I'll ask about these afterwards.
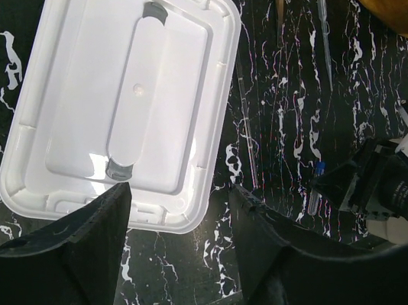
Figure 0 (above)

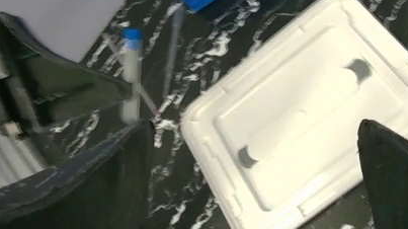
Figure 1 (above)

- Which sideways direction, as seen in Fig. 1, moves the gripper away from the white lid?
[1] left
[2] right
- [1] left
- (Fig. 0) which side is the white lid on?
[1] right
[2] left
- [2] left
